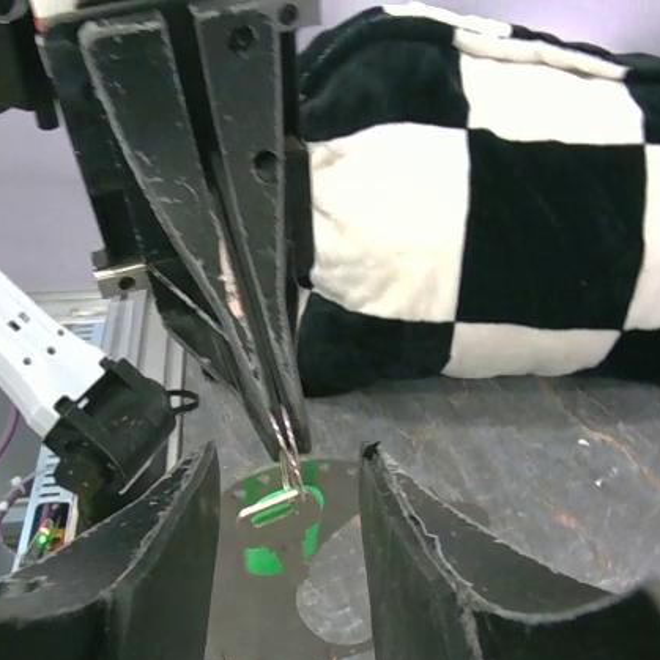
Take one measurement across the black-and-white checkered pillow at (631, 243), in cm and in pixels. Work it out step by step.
Actual span ≈ 29.1 cm
Opposite edges: (630, 379), (634, 56)
Span in the image = sqrt((634 - 630)^2 + (379 - 56)^2) = 323 px
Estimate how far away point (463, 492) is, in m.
0.604
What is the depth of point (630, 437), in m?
0.650
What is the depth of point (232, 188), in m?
0.188
